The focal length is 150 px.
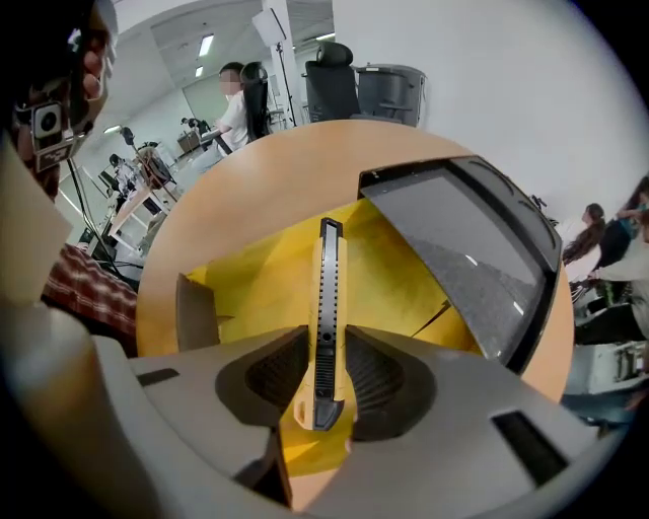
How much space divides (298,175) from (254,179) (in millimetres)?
104

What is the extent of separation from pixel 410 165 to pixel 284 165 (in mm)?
278

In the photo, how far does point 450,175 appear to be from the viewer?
0.163m

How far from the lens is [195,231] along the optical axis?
239 millimetres

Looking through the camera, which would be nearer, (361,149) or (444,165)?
(444,165)

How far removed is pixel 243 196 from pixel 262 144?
294 millimetres

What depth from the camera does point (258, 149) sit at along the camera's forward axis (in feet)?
1.315

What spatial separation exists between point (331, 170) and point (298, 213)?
136mm

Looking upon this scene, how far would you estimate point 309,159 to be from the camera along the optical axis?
1.076 ft

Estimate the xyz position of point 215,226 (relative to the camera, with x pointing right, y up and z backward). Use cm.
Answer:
(-19.8, 5.2, -23.9)

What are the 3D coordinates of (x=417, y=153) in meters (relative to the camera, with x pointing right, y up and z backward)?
(0.249, 0.277, -0.335)

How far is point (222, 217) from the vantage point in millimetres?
249

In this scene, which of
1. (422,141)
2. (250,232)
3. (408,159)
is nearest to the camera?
(250,232)

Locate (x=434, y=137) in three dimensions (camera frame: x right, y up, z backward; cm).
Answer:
(41.1, 44.7, -41.9)

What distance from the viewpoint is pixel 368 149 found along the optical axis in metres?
0.344

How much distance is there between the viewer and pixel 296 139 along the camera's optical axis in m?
0.414

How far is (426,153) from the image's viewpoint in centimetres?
33.7

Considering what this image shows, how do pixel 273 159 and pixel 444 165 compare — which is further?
pixel 273 159

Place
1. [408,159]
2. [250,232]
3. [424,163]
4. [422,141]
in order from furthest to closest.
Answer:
[422,141] > [408,159] > [250,232] > [424,163]

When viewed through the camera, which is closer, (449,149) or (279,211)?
(279,211)

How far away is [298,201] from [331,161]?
149 millimetres

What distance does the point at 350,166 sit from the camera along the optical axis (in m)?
0.301

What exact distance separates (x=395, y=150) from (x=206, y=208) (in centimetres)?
48.2
